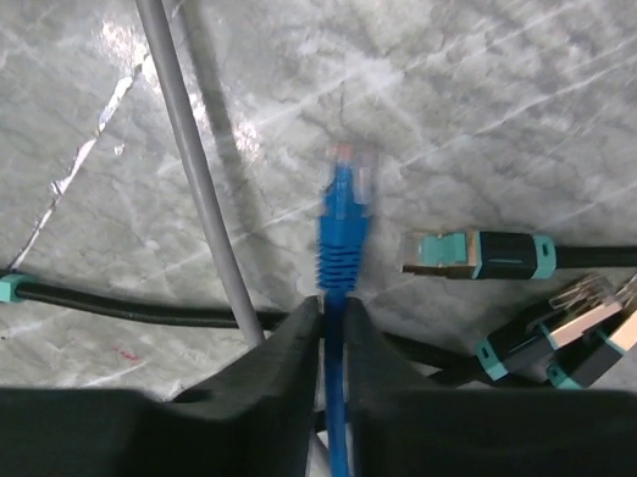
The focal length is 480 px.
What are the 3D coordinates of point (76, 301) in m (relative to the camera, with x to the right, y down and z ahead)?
(-0.080, 0.021, 0.162)

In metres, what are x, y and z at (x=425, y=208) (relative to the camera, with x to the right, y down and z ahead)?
(0.032, -0.009, 0.143)

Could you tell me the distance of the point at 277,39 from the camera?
133mm

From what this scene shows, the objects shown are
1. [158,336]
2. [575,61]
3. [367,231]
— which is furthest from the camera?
[158,336]

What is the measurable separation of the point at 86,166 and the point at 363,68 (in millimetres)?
91

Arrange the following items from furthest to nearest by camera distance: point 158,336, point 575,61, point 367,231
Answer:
point 158,336, point 367,231, point 575,61

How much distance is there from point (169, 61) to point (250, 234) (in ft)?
0.18

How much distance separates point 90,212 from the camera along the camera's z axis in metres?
0.16

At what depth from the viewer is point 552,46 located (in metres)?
0.12

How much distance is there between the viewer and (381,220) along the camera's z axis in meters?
0.15

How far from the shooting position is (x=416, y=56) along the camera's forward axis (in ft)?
0.42

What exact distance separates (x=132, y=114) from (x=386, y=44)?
7.7cm

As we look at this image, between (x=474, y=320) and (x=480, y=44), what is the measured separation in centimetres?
8.3

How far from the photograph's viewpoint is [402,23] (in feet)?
0.42

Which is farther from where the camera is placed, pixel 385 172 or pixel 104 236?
pixel 104 236

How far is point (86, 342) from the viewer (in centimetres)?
17.9

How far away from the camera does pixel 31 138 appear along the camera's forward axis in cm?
15.5

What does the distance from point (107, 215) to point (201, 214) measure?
0.126 ft

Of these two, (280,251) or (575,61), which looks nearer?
(575,61)

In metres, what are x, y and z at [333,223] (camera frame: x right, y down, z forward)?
(0.004, -0.004, 0.133)

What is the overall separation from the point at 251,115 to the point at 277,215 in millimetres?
31

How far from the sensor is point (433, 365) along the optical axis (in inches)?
6.06
